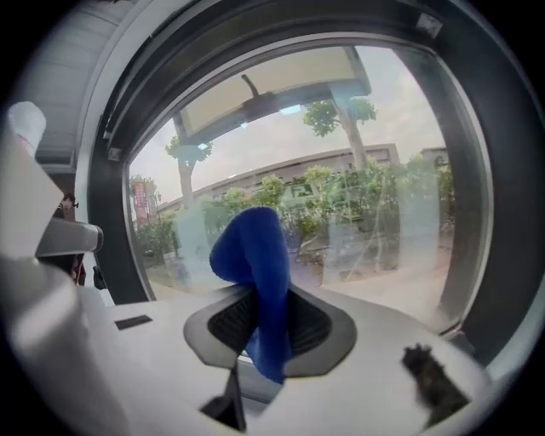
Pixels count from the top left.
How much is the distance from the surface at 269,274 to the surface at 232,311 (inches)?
1.3 in
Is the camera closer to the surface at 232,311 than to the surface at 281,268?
Yep
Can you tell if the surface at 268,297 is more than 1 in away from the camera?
Yep
